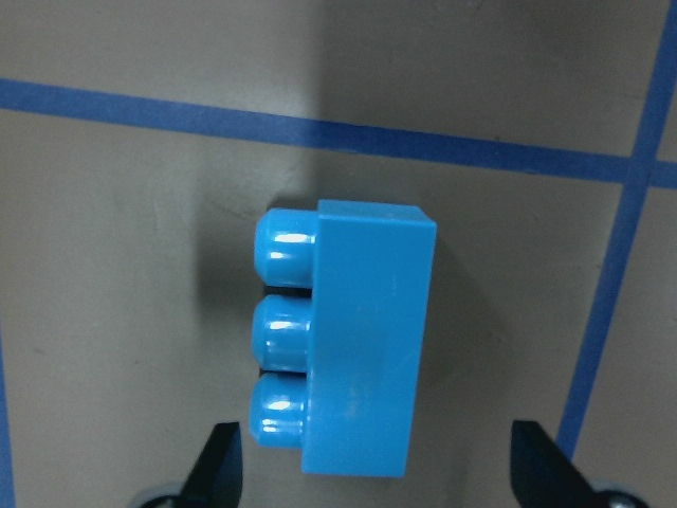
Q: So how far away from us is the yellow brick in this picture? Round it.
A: not found
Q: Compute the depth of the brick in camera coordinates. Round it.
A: 0.16m
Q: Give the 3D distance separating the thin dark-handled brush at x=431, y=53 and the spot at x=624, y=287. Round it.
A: thin dark-handled brush not found
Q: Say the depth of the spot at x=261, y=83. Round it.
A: 0.16m
